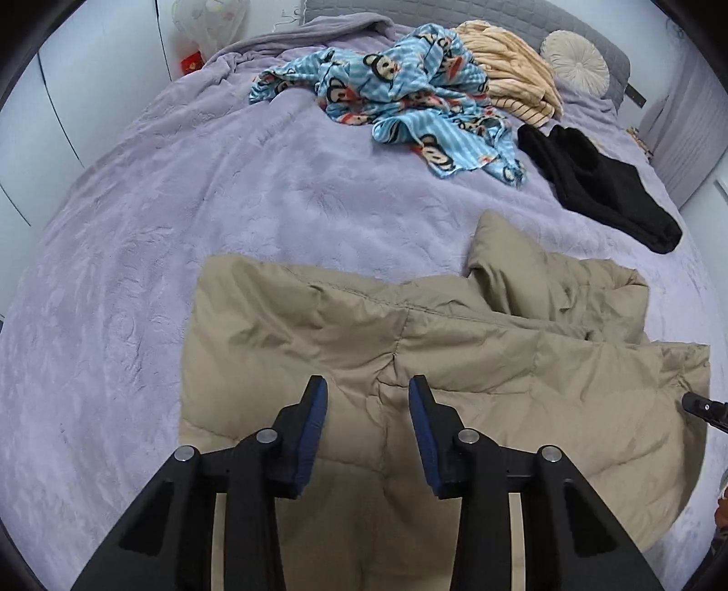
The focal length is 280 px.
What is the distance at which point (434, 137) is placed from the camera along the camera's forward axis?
31.9cm

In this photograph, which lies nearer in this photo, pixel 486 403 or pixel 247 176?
pixel 486 403

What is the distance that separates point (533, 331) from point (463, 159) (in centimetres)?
28.3

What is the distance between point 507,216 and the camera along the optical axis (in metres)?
0.285

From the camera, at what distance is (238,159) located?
1.015 feet

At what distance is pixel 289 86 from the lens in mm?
397

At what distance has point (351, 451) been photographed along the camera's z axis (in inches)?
5.04

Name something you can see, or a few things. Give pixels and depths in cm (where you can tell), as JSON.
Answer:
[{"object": "round cushion", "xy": [575, 62]}, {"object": "purple bed cover", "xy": [181, 191], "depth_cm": 26.2}, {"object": "tan puffer jacket", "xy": [409, 345], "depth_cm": 14.9}, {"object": "blue monkey-print garment", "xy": [409, 95], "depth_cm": 34.7}, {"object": "black garment", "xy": [605, 181]}, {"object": "cream striped garment", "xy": [514, 77]}]

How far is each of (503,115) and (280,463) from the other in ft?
2.474

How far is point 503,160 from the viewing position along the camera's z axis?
0.336m

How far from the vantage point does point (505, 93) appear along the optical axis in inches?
18.54

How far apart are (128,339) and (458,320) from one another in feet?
0.882

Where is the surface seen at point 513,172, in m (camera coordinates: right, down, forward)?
(0.212, -0.199, 0.330)

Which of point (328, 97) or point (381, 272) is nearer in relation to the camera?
point (381, 272)

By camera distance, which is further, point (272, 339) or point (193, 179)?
point (193, 179)

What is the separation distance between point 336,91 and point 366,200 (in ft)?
0.779

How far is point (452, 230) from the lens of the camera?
273mm

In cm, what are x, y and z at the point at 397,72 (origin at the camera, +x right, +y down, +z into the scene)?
(4.8, -36.2, 31.3)
